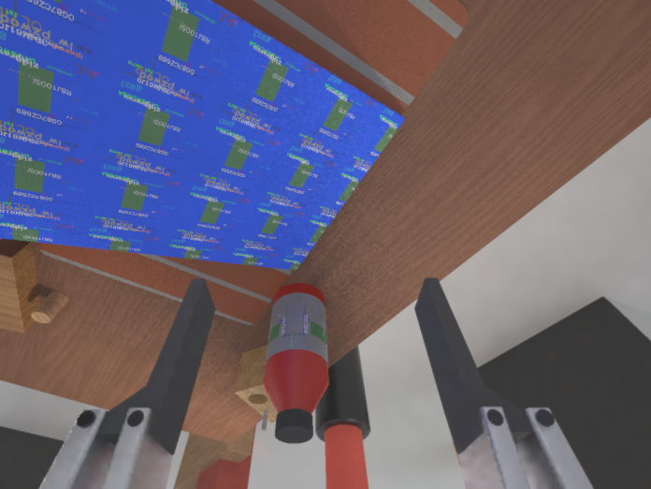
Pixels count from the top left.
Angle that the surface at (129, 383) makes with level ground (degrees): 0 degrees
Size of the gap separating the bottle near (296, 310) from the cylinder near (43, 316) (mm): 232 mm
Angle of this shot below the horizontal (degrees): 53 degrees
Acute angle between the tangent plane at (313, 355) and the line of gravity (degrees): 0 degrees
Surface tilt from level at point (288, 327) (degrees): 90 degrees
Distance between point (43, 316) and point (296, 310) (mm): 266 mm
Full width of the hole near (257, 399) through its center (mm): 24 mm
